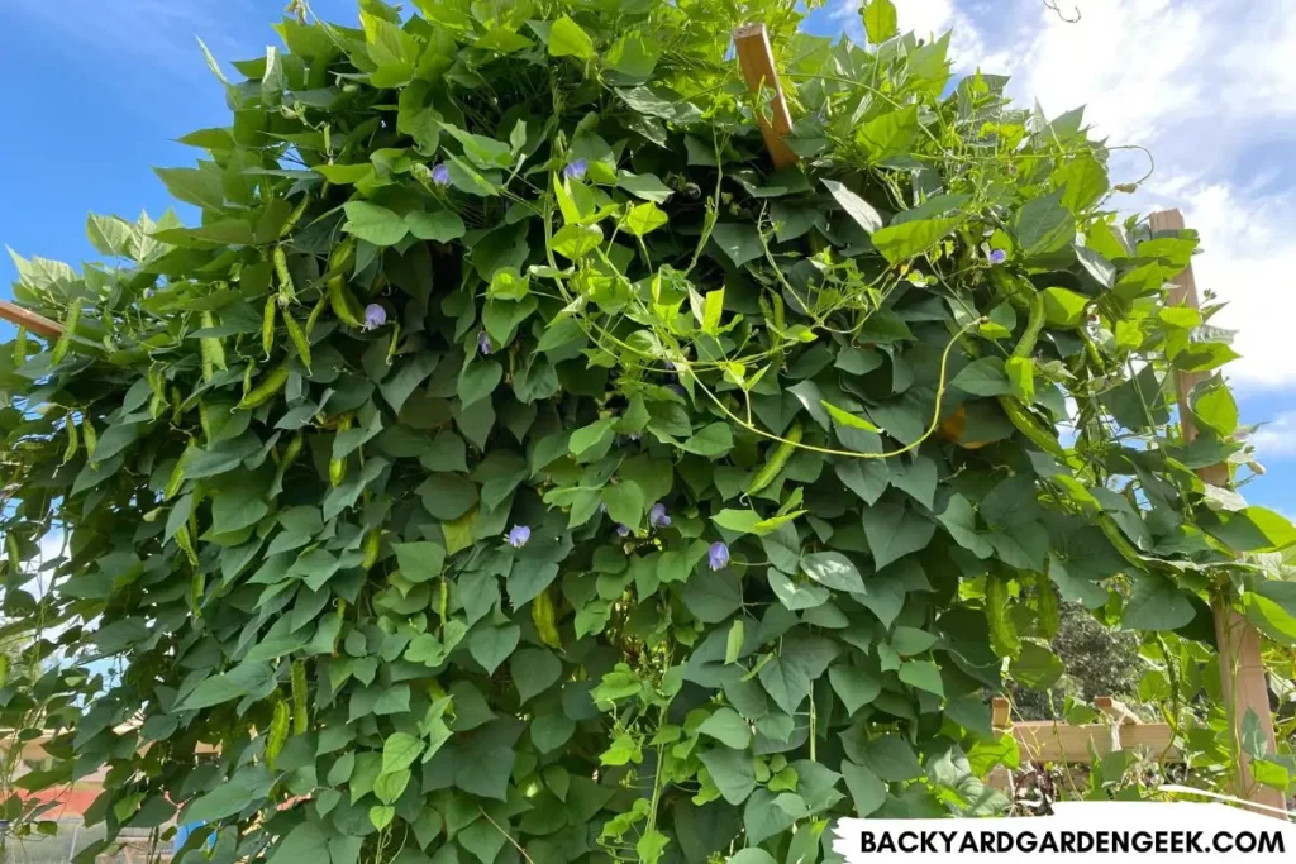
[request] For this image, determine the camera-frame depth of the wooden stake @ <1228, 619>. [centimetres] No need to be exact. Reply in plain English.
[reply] The wooden stake @ <1228, 619> lies at roughly 240 cm from the camera.
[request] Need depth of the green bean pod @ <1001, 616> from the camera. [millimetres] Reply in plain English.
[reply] The camera is separated from the green bean pod @ <1001, 616> by 2336 mm.
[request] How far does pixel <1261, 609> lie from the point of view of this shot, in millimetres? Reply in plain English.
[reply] In camera coordinates, pixel <1261, 609> has a depth of 2297 mm.
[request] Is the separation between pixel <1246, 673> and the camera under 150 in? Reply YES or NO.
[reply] YES
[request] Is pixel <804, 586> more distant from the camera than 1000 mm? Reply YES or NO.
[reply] YES
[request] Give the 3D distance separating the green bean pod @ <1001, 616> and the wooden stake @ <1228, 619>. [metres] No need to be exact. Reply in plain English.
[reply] As the crow flies, the green bean pod @ <1001, 616> to the wooden stake @ <1228, 619> is 0.50 m.
